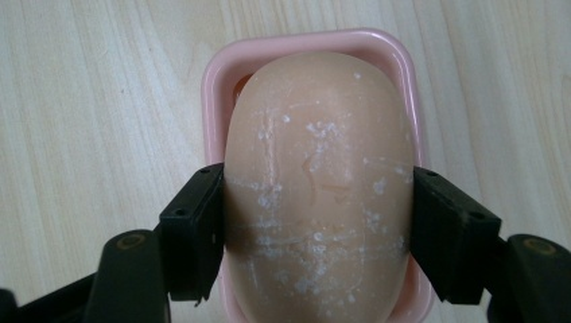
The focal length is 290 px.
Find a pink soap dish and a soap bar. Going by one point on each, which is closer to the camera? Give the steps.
Pink soap dish: at (368, 43), depth ≈ 11.1 cm
Soap bar: at (319, 150), depth ≈ 6.7 cm
Compare the depths: 6.7 < 11.1
Closer to the camera: soap bar
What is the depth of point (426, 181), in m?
0.078
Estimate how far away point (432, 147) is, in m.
0.143
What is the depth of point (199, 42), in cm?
14.5
